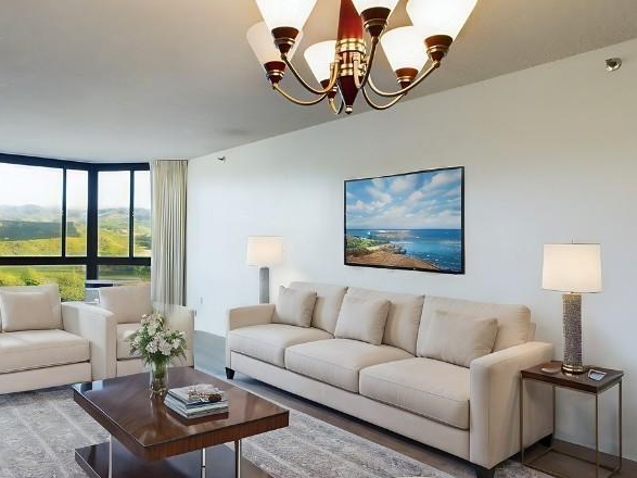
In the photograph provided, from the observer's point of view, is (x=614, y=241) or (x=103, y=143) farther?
(x=103, y=143)

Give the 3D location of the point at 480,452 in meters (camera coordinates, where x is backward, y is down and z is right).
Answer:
(-2.97, 1.16, 0.85)

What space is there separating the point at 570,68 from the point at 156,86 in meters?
2.87

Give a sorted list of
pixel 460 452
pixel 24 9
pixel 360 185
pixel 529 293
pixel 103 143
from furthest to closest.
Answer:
1. pixel 103 143
2. pixel 360 185
3. pixel 529 293
4. pixel 460 452
5. pixel 24 9

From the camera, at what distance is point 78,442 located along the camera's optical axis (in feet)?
10.1

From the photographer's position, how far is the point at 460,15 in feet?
6.54

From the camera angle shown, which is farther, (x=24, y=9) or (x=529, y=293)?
(x=529, y=293)

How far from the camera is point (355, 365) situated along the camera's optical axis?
12.1 feet

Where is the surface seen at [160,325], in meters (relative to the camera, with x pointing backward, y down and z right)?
(-2.79, 0.48, -0.88)

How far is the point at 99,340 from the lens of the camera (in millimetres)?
4103

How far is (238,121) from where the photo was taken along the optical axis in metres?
5.21

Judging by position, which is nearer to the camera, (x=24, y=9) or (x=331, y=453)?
(x=24, y=9)

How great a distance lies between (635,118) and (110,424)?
3.45 m

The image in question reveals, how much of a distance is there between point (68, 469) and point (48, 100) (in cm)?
306

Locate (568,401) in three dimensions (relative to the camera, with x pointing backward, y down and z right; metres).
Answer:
(-3.67, 1.06, 1.59)

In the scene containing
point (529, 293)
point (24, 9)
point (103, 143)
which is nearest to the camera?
point (24, 9)

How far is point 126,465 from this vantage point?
8.82ft

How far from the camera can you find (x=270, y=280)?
6011 millimetres

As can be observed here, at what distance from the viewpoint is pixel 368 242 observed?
4.91 meters

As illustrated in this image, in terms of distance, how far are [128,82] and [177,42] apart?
2.95 ft

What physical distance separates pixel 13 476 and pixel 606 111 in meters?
4.09

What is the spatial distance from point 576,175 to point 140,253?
6315 millimetres

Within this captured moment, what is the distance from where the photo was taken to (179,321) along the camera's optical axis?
457 centimetres
